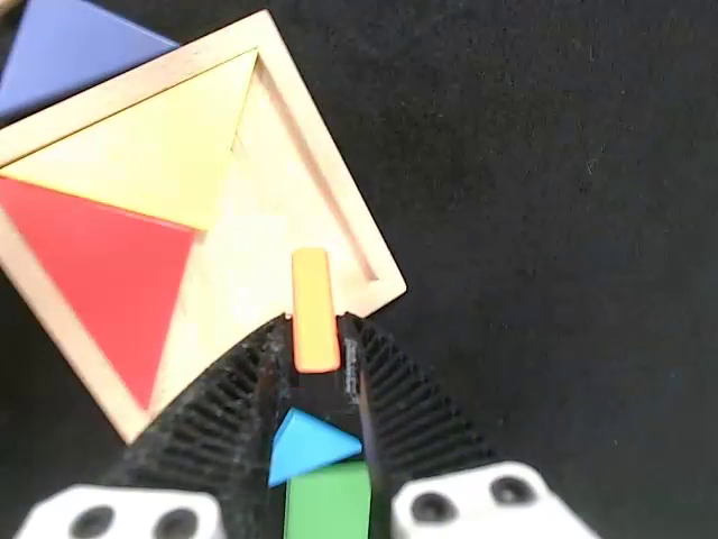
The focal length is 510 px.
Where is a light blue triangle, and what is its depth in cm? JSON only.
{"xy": [306, 441], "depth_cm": 21.2}
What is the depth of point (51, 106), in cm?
17.3
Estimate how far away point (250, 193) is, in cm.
20.1
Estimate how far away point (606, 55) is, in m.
0.246
